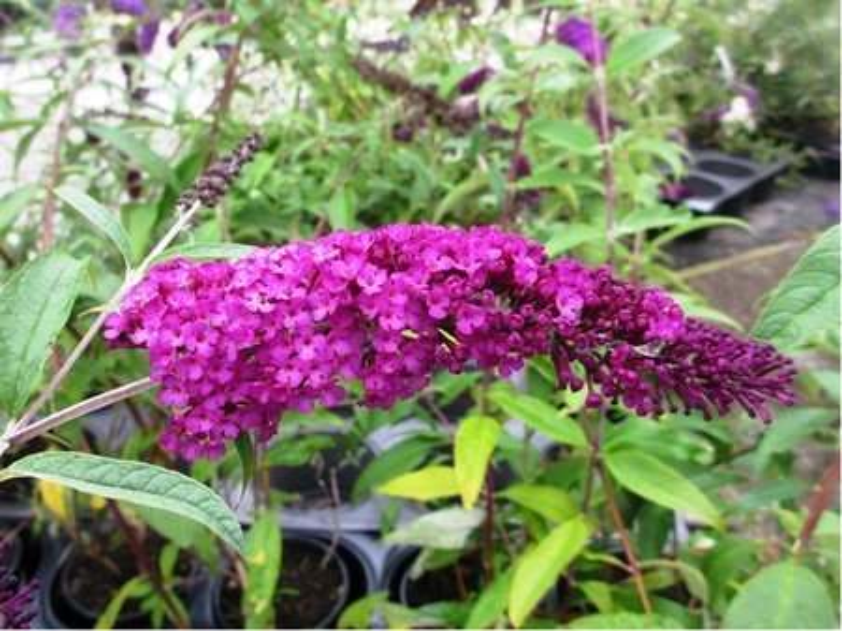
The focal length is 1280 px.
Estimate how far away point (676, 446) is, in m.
0.487
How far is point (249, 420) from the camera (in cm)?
31.7
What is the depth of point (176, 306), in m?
0.315
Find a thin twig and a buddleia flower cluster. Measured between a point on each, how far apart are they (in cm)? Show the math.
Thin twig: pixel (98, 324), depth ~ 32.9 cm
Buddleia flower cluster: pixel (420, 332), depth ~ 31.5 cm
Offset across the image ~ 8.3 cm
Depth offset = 32.9 - 31.5 = 1.4 cm
Straight-line distance = sqrt(offset across the image**2 + depth offset**2) = sqrt(8.3**2 + 1.4**2) = 8.4 cm
